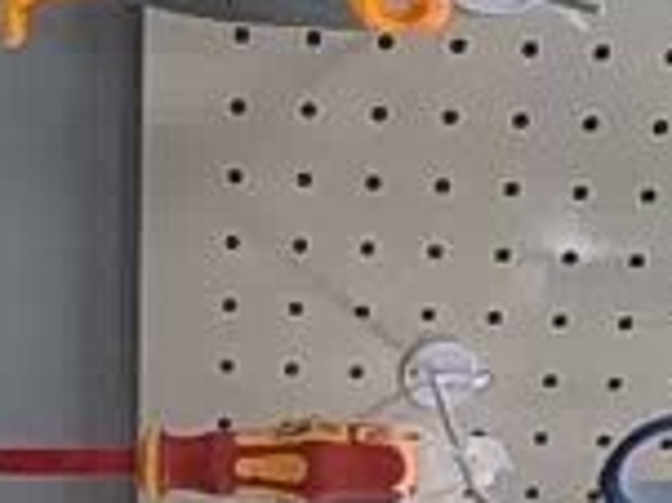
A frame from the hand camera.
point (x=260, y=149) distance from viewpoint	40 cm
estimated depth of point (x=278, y=15)	31 cm
3D distance between point (x=304, y=24) and point (x=278, y=15)	1 cm
nearer the camera, point (x=660, y=113) or point (x=304, y=24)	point (x=304, y=24)
point (x=91, y=95) camera range	42 cm
est. distance point (x=260, y=149) to point (x=55, y=20)	11 cm
